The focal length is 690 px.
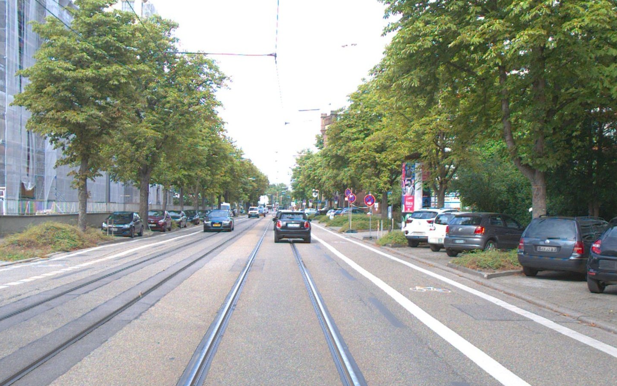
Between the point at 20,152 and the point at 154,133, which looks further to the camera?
the point at 20,152

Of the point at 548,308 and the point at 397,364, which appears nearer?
the point at 397,364

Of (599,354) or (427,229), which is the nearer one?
(599,354)

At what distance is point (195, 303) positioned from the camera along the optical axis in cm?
1097

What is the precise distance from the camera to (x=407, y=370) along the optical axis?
665 cm

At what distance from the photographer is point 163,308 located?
10.5m

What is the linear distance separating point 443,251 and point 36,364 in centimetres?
2083

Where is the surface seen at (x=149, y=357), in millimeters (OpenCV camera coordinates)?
(-1602, 1588, 6943)

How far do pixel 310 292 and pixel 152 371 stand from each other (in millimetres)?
6626

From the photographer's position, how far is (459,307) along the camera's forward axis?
11.3 metres

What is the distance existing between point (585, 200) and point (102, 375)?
83.0ft

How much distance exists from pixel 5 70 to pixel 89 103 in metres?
23.9

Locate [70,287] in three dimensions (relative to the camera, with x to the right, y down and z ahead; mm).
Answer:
(-4551, 1729, 13118)

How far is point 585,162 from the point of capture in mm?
27674

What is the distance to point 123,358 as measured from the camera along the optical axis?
6.90 meters

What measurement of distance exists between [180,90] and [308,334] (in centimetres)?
3738

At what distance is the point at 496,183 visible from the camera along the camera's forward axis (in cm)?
3864

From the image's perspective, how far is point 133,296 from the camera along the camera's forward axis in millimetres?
12057

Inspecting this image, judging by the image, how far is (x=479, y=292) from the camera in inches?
530

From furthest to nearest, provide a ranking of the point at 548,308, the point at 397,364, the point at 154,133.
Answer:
the point at 154,133 > the point at 548,308 > the point at 397,364

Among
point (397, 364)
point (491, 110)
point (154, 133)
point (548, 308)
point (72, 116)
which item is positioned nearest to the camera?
point (397, 364)

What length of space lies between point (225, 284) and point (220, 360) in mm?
7012

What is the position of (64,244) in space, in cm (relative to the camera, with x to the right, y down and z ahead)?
(-912, 182, 2569)
